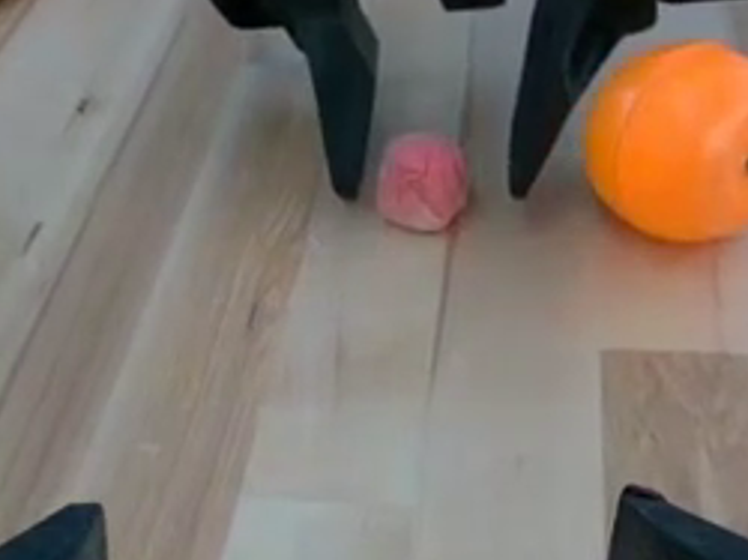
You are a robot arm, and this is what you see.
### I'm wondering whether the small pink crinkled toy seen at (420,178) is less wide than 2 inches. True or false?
true

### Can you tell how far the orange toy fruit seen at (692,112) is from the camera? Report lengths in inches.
Depth: 10 inches.

